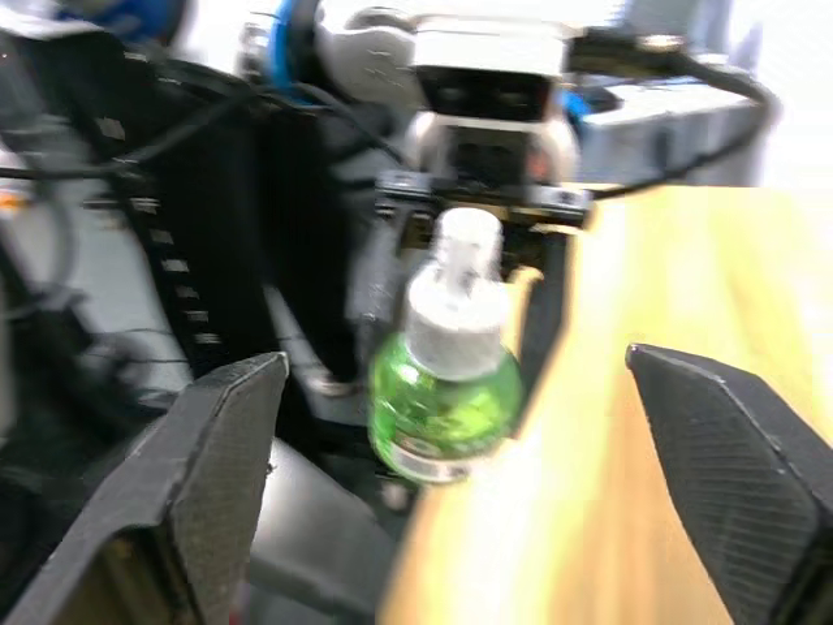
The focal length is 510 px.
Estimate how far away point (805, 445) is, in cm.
6.3
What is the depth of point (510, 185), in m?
0.191
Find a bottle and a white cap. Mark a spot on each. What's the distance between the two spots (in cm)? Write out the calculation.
Bottle: pixel (444, 376), depth ≈ 13.3 cm
White cap: pixel (458, 298), depth ≈ 12.4 cm
Difference in the image plane ≈ 2.0 cm
Depth difference = 13.3 − 12.4 = 0.9 cm
Distance = √(difference in the image plane² + depth difference²) = √(2.0² + 0.9²) = 2.2 cm
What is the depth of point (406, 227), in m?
0.191
